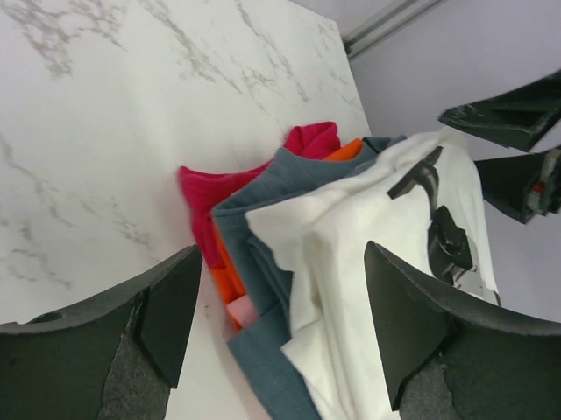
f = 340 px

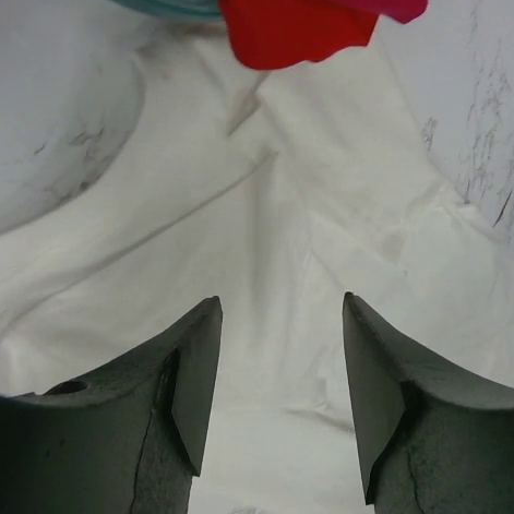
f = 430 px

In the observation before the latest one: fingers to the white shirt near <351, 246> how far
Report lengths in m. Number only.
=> 0.051
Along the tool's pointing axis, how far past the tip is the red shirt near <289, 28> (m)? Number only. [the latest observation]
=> 0.107
